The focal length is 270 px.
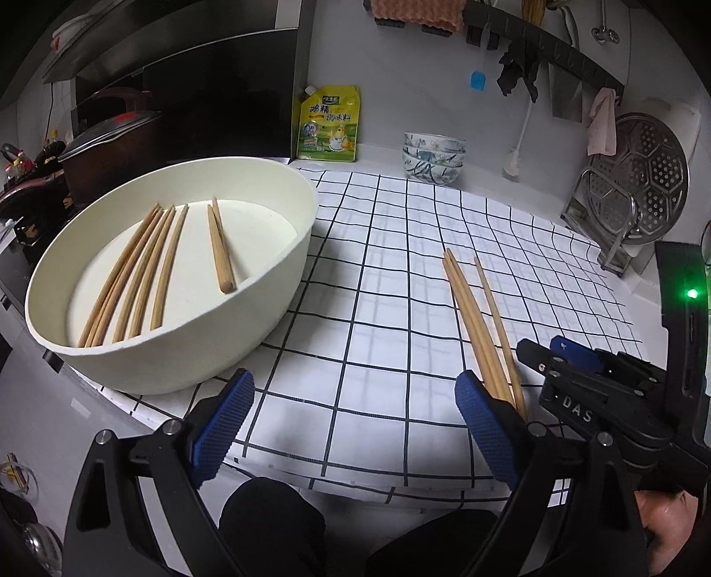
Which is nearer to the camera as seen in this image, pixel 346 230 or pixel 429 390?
pixel 429 390

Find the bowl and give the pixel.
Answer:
(285,284)

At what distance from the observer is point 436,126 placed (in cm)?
47.5

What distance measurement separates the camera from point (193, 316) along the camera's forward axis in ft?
0.352

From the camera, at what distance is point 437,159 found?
0.403 metres

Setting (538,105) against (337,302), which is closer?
(337,302)

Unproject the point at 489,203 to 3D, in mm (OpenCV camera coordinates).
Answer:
(229, -162, 407)

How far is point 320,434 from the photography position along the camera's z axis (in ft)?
0.485

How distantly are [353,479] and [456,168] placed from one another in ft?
1.562

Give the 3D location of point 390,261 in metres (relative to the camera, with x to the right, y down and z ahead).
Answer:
(0.037, -0.039, 0.286)

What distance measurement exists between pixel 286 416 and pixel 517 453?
133 mm

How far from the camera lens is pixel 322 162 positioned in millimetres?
514

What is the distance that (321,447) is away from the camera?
141 millimetres

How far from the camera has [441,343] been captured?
0.215 m

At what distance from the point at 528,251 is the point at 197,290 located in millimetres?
428

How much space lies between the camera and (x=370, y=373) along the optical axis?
189mm

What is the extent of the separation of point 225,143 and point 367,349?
1.815 feet

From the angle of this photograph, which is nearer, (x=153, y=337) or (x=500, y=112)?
(x=153, y=337)
